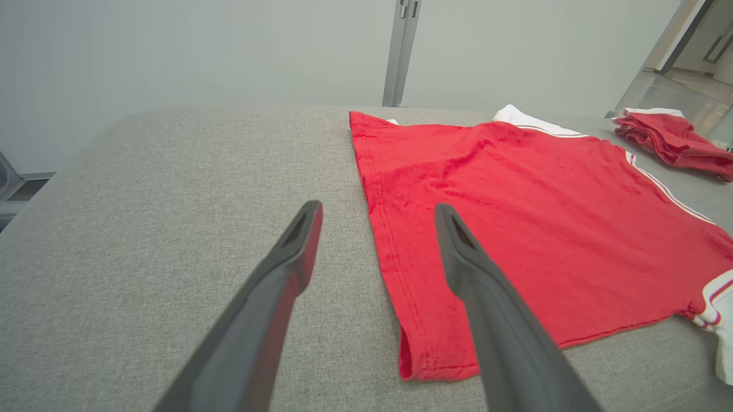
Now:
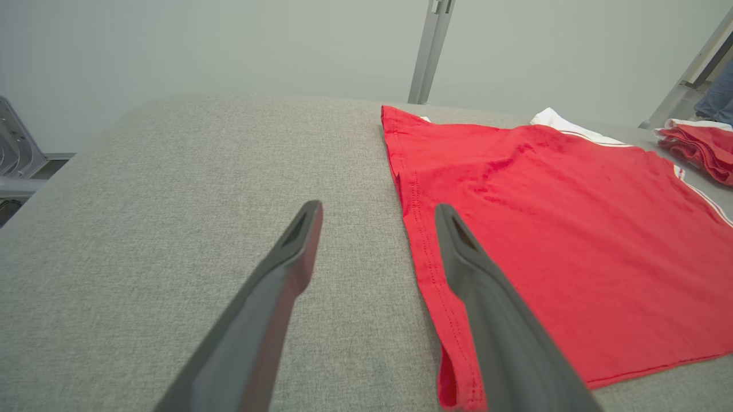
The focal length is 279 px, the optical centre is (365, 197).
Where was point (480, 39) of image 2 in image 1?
[447, 41]
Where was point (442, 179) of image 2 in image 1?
[405, 178]
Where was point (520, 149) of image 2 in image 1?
[480, 145]
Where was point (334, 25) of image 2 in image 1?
[305, 33]
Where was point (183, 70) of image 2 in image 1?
[158, 84]
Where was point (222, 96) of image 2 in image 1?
[196, 109]
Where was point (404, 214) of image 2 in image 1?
[370, 212]
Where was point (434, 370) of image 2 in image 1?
[396, 348]
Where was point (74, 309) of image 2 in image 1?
[65, 317]
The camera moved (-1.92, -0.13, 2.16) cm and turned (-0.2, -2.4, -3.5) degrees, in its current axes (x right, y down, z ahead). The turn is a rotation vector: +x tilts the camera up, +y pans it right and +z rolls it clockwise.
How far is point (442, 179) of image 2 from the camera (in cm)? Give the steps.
In image 1: (405, 178)
Lens distortion: small
With the camera's turn undone = (405, 178) rotated by (0.2, 2.4, 3.5) degrees = (418, 180)
Parallax in x = 418 - 442 = -24 px
Pixels from centre = 418 - 365 = 53 px
Depth = (focal length * move right - pixels from centre * move ahead) / parallax = (279 * (-1.92) - 53 * 2.16) / (-24) = (-535.68 - 114.48) / (-24) = -650.16 / (-24) = 27.1 cm
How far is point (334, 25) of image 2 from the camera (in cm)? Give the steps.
In image 1: (305, 33)
Lens distortion: small
With the camera's turn undone = (305, 33) rotated by (0.2, 2.4, 3.5) degrees = (327, 30)
Parallax in x = 327 - 334 = -7 px, too small to triangulate
Depth by eye: about 60.8 cm
